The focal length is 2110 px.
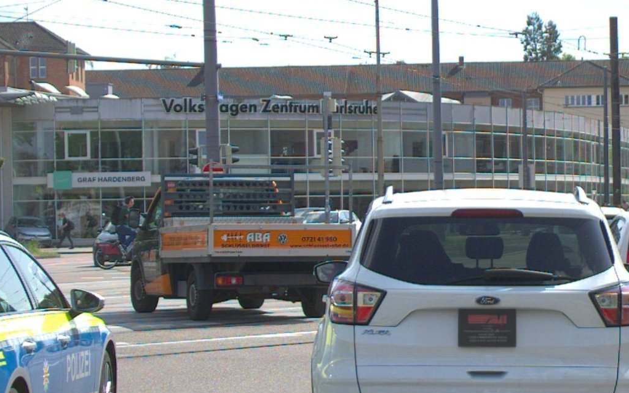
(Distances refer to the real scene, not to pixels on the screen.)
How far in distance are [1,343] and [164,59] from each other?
47.5 m

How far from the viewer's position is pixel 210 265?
2908 cm

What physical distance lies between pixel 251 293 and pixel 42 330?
17674 millimetres

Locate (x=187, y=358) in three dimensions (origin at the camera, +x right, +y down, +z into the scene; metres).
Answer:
(-1.27, 1.60, 21.00)

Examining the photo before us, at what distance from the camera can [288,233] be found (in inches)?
1062

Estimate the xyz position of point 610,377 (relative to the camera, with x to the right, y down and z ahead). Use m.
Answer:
(1.42, 0.86, 10.07)

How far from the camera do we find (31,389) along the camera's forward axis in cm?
1016

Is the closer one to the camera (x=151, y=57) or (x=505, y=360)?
(x=505, y=360)

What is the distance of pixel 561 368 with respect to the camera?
33.1ft

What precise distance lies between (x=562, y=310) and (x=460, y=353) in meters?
0.53

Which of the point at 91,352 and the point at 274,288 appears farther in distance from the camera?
the point at 274,288

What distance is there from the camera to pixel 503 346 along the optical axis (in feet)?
33.2

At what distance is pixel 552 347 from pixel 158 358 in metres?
11.2

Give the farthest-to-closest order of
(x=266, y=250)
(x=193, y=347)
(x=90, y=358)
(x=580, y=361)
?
(x=266, y=250) → (x=193, y=347) → (x=90, y=358) → (x=580, y=361)

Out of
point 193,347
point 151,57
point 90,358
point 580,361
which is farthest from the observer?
point 151,57

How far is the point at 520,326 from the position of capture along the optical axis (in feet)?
33.2

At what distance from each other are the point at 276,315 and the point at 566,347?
18.8 meters

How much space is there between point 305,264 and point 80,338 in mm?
17082

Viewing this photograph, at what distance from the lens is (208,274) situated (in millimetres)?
29352

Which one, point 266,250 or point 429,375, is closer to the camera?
point 429,375

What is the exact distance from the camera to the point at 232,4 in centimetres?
5676

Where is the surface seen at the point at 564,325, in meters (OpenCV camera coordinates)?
(1.20, 0.62, 10.08)

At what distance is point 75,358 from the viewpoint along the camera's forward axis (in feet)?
38.0
